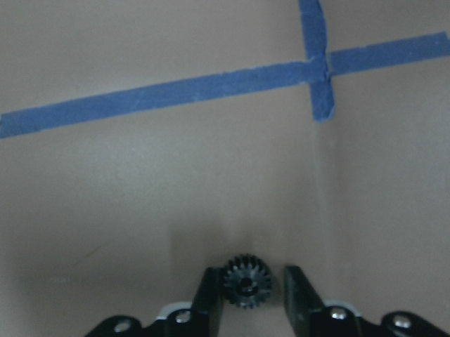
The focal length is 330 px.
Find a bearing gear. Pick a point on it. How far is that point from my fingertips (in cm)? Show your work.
Where the fingertips would meet: pixel (252, 286), depth ≈ 16.0 cm
Bearing gear: pixel (247, 279), depth ≈ 14.4 cm
Forward = object depth - fingertip depth = 14.4 - 16.0 = -1.6 cm
Right of the fingertips ≈ -0.3 cm
Down from the fingertips ≈ -0.9 cm
Total distance = √(forward² + right² + down²) = √((-1.6)² + (-0.3)² + (-0.9)²) = 1.9 cm
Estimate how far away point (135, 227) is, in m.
0.148
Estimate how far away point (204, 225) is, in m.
0.148
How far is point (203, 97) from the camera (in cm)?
13.9
